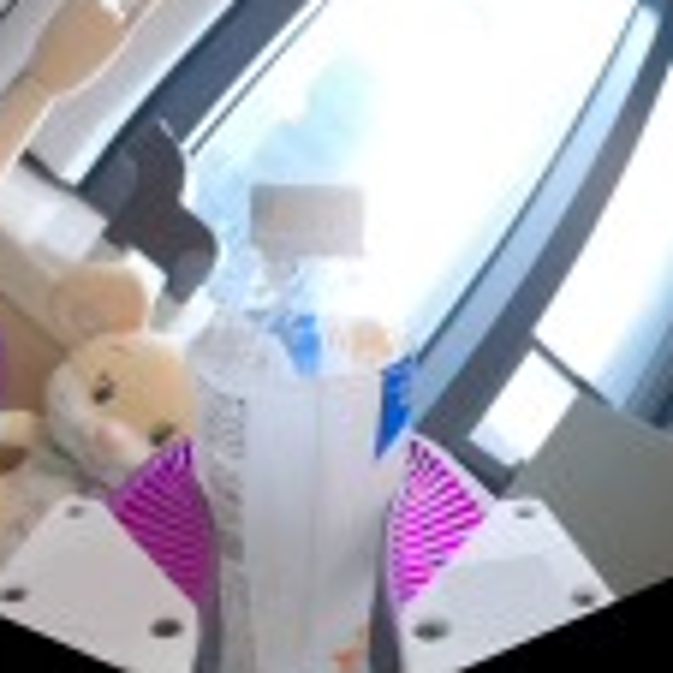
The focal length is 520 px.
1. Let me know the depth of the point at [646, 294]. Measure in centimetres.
~133 cm.
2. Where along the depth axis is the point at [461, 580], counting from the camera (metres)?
~0.09 m.
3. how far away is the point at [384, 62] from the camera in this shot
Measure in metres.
~1.02 m.
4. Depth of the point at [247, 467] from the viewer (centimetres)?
~11 cm.
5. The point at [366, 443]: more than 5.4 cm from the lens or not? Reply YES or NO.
YES.
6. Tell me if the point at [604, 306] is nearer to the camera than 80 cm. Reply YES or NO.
NO.
